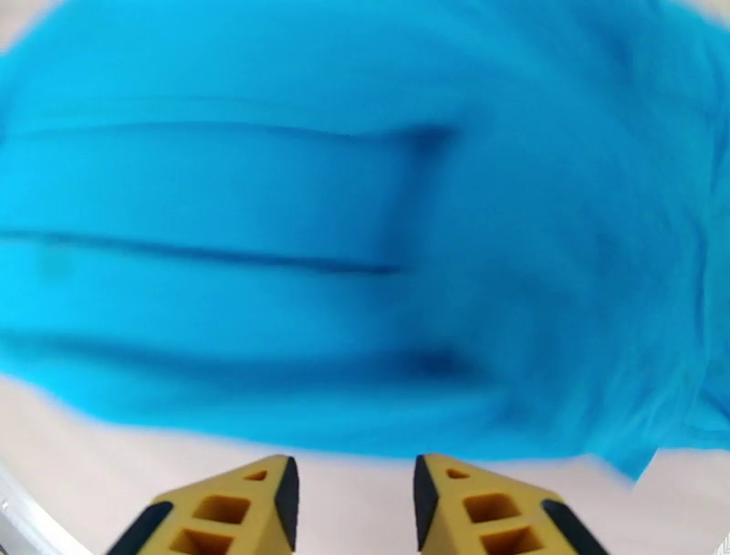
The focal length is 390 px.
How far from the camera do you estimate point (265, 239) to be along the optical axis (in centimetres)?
14.1

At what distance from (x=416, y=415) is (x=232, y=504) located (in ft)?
0.313

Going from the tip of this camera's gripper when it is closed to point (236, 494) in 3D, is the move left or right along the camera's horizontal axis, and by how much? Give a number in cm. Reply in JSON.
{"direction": "left", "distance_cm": 2.8}

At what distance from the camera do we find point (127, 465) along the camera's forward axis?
6.66 inches

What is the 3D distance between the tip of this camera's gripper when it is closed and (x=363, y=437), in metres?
0.065

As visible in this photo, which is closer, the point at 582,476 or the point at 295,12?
the point at 295,12

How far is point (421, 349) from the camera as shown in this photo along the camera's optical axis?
0.147 m

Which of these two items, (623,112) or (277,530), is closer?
(277,530)

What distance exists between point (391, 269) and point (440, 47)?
0.089 meters

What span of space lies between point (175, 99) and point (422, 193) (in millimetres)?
110

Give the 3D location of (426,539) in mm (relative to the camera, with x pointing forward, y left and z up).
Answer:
(74, -15, -61)

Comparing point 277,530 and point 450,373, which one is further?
point 450,373

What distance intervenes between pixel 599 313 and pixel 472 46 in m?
0.122

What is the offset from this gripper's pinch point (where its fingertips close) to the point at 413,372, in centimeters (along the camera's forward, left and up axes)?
(5.8, -1.8, 1.3)

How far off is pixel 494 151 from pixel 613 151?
58mm

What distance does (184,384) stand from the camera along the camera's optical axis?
0.505 feet

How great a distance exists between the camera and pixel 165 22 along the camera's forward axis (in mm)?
127

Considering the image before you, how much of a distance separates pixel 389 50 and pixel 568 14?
0.091m

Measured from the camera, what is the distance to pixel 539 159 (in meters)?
0.133

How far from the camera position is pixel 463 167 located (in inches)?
5.30

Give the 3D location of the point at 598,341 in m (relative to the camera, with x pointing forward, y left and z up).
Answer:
(0.142, -0.103, -0.026)

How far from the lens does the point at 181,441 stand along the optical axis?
0.530ft

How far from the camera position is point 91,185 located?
142 mm

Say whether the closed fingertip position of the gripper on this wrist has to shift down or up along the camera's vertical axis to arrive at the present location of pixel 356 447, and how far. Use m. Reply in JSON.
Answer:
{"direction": "down", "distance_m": 0.022}

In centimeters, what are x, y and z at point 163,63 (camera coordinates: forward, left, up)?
(13.1, 8.9, 9.7)

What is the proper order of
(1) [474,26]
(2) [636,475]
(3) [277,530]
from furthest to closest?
1. (2) [636,475]
2. (1) [474,26]
3. (3) [277,530]

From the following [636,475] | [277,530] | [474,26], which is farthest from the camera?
[636,475]
